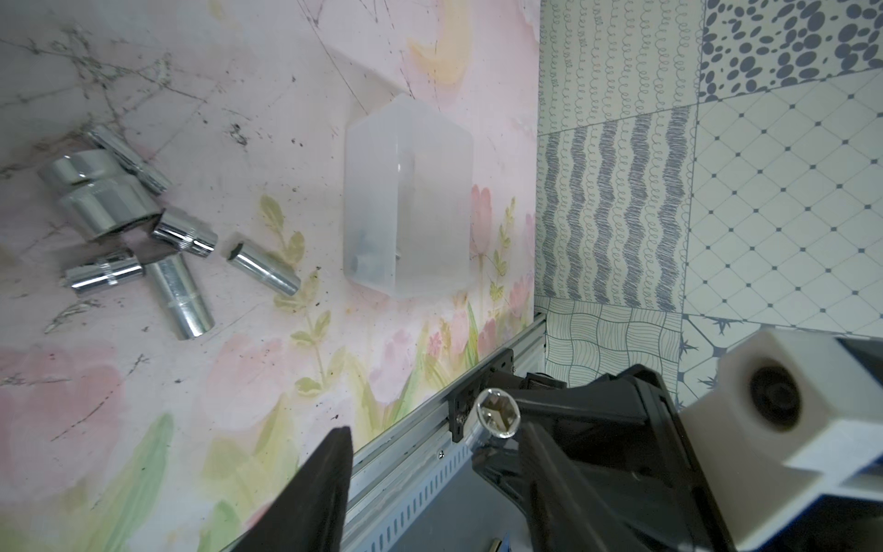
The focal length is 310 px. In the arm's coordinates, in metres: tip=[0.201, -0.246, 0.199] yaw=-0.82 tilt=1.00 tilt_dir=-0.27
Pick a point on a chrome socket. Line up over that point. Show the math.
Chrome socket: at (249, 259)
Where the gripper would land: (215, 348)
Offset right in the picture ≈ 0.014 m
Offset up in the picture ≈ 0.056 m
Picture right, in the arm's axes = (cos(yaw), sin(yaw)) = (cos(-0.82), sin(-0.82)) = (0.682, -0.731)
Picture up, in the arm's axes = (-sin(yaw), cos(yaw)) = (0.731, 0.682)
Move = offset right × picture right + offset up × picture up = 0.014 × (0.682, -0.731) + 0.056 × (0.731, 0.682) = (0.050, 0.028) m
New position = tip + move = (0.201, -0.246) + (0.050, 0.028) = (0.251, -0.218) m
Length of the move = √(0.050² + 0.028²) = 0.057 m
Lined up before the move (within 0.02 m)? 0.057 ≥ 0.02, so no
